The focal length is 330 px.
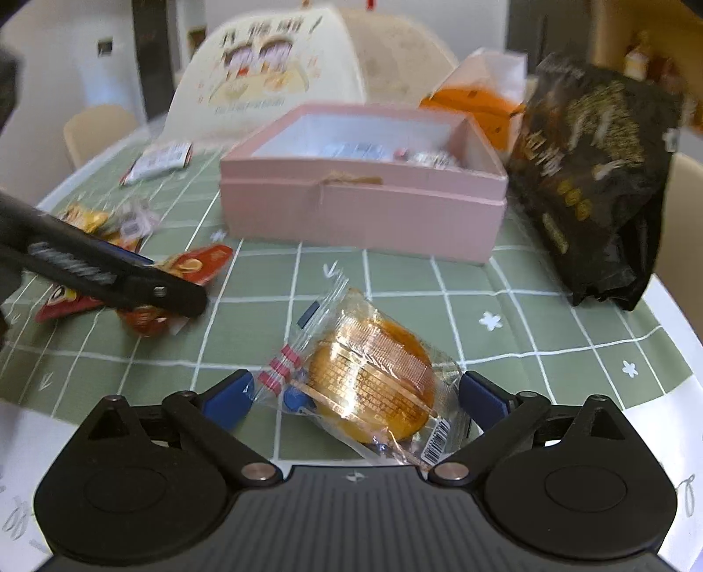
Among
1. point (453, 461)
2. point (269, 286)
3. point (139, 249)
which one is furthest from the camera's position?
point (139, 249)

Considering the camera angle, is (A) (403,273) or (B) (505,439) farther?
(A) (403,273)

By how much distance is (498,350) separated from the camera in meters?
0.17

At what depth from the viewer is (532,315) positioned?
18.6 centimetres

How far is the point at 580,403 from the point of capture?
0.457ft

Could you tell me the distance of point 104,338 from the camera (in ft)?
0.54

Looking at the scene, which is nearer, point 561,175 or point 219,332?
point 219,332

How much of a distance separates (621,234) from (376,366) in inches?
6.99

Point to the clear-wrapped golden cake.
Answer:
[371,385]

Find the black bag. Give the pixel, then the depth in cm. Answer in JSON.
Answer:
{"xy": [598, 185], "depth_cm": 16.8}

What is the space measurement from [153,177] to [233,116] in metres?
0.15

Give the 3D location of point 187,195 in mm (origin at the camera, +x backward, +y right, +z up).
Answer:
(-301, -180, 108)

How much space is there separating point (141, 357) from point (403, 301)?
0.524ft

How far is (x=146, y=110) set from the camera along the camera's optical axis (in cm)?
240.8

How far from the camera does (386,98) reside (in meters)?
0.62

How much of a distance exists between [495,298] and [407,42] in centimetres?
62.0

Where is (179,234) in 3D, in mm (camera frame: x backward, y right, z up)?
(-247, -153, 54)

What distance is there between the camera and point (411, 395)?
11.2 cm

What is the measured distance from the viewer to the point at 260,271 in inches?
8.38
